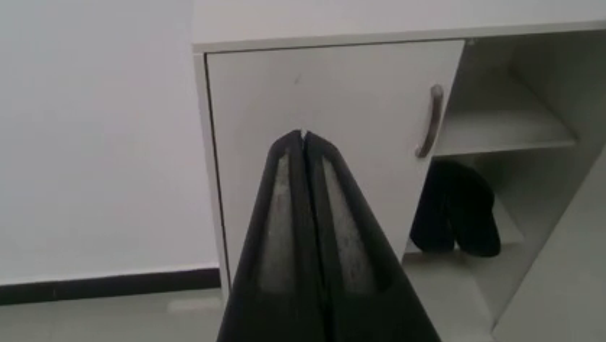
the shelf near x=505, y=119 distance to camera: 71.2 cm.
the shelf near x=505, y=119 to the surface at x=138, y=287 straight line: 86.0 cm.
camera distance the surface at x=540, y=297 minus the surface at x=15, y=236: -12.5 cm.
